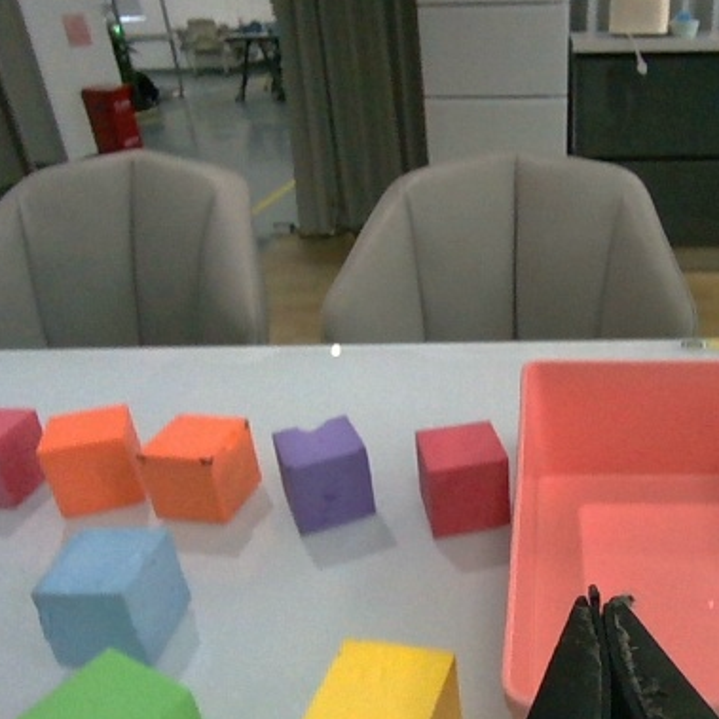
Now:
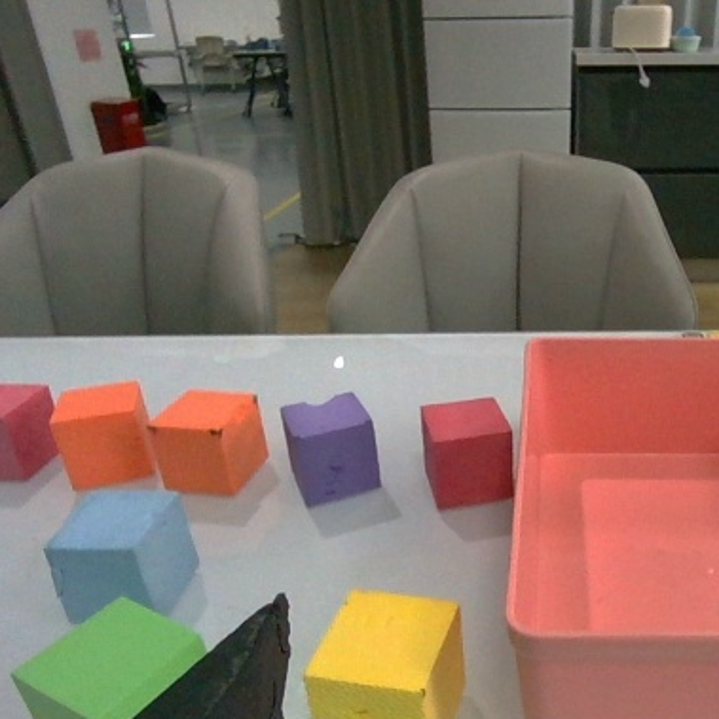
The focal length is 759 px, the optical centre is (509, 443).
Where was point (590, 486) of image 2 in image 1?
[589, 512]
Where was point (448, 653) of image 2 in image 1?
[443, 706]
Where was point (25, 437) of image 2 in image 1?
[13, 464]
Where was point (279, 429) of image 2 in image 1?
[272, 455]
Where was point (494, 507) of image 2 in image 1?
[490, 534]
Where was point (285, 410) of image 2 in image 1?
[277, 437]
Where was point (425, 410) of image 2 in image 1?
[420, 436]
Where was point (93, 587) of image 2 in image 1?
[82, 630]
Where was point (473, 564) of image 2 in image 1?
[469, 597]
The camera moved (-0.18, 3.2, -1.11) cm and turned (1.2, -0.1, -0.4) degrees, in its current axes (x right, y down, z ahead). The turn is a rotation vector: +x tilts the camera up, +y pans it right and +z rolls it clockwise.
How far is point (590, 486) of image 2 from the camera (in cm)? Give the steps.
In image 1: (589, 512)
Lens distortion: small
Without the rotation = (589, 512) rotated by (-1.2, 0.1, 0.4) degrees = (590, 529)
Disparity in y = 529 - 486 = 43 px
Pixels from centre = 529 - 443 = 86 px
Depth = (focal length * move down - pixels from centre * move ahead) / disparity = (759 * 3.2 - 86 * (-1.11)) / 43 = (2428.8 - (-95.46)) / 43 = 2524.26 / 43 = 58.7 cm
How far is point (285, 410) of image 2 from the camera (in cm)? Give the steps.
In image 1: (277, 437)
Lens distortion: small
Without the rotation = (277, 437) rotated by (-1.2, 0.1, 0.4) degrees = (278, 451)
Disparity in y = 451 - 410 = 41 px
Pixels from centre = 451 - 443 = 8 px
Depth = (focal length * move down - pixels from centre * move ahead) / disparity = (759 * 3.2 - 8 * (-1.11)) / 41 = (2428.8 - (-8.88)) / 41 = 2437.68 / 41 = 59.5 cm
